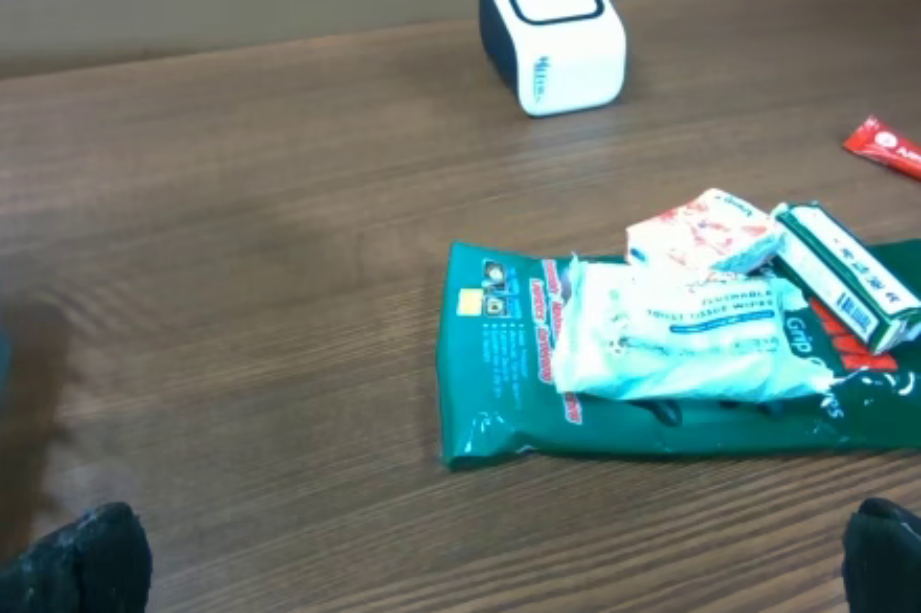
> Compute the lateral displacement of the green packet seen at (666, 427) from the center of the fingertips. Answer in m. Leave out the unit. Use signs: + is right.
+0.077
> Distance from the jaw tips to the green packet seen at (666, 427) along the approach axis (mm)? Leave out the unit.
186
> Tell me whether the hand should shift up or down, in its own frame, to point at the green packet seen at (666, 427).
down
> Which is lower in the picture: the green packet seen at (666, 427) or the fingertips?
the fingertips
